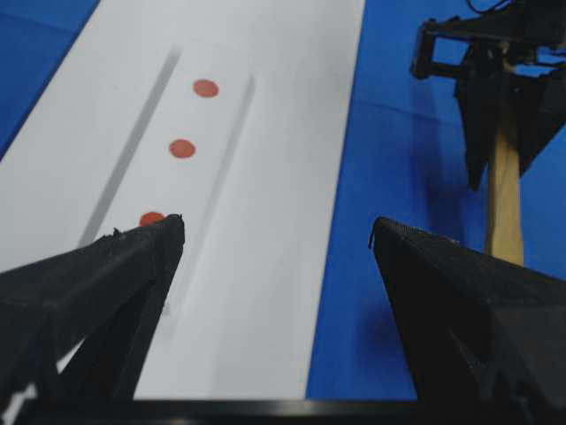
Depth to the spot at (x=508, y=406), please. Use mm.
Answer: The camera is 85 mm from the spot at (x=508, y=406).
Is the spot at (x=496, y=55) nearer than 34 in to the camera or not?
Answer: yep
